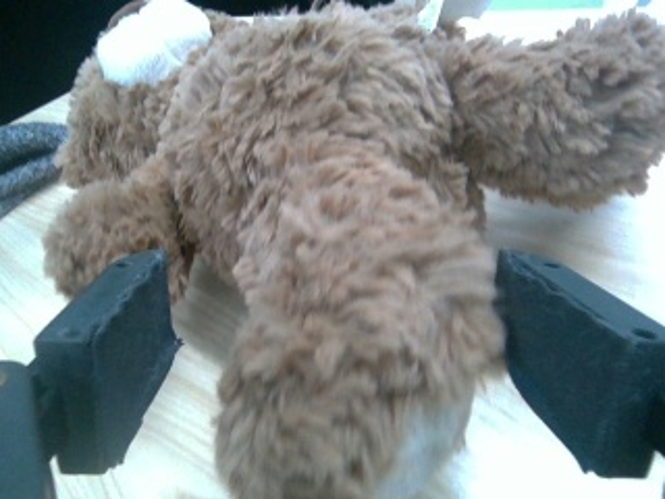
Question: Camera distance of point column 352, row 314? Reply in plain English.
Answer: 7.2 centimetres from the camera.

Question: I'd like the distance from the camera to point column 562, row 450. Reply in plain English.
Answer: About 15.3 centimetres from the camera.

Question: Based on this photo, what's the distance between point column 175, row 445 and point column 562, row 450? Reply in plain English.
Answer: Best guess: 13.8 centimetres.

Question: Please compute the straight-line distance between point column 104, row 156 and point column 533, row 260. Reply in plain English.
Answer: Approximately 21.6 centimetres.

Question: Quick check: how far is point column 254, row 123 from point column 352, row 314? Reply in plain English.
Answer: About 9.4 centimetres.

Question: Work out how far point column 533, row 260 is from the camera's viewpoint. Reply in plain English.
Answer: The depth is 9.1 centimetres.

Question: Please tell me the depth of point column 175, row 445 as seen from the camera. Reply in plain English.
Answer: Depth: 17.3 centimetres.

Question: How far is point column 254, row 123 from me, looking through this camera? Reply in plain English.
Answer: I'd say 14.6 centimetres.

